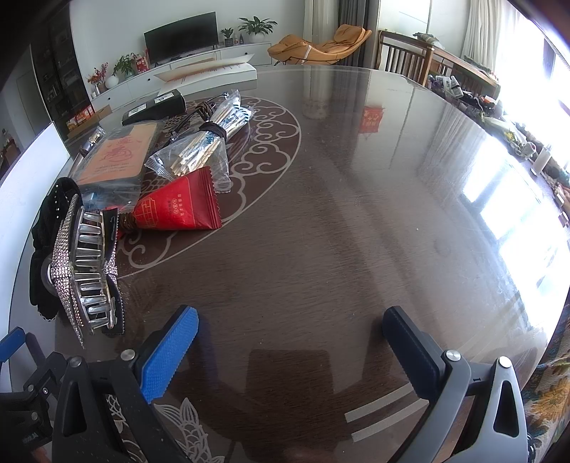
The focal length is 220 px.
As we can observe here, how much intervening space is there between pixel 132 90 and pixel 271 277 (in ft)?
10.283

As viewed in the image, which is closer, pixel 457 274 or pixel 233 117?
pixel 457 274

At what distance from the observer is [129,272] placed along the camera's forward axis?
0.424 feet

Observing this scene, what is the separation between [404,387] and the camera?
9.0cm

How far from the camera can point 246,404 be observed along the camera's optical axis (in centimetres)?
9.0

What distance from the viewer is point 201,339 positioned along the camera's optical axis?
0.108m

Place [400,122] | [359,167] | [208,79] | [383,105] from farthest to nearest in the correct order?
[208,79] > [383,105] > [400,122] > [359,167]

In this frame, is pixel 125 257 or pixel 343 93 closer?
pixel 125 257

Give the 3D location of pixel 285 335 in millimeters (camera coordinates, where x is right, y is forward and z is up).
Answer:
(-1, 111, -49)

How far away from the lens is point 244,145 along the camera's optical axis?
0.205 m

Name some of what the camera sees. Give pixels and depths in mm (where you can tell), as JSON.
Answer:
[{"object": "black scrunchie", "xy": [46, 221]}, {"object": "bagged orange box", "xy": [118, 157], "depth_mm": 162}, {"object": "red packet", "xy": [182, 207], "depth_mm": 138}, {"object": "bow", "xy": [68, 256]}]

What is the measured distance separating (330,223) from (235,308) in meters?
0.084

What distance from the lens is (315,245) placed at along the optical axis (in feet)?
0.461

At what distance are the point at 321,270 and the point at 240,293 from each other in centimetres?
5.1

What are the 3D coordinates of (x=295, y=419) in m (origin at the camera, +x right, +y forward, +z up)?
(0.004, 0.085, -0.089)

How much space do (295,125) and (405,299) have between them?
0.214m

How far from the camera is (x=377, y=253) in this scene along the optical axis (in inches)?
5.40

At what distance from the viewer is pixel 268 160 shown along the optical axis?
7.45 inches
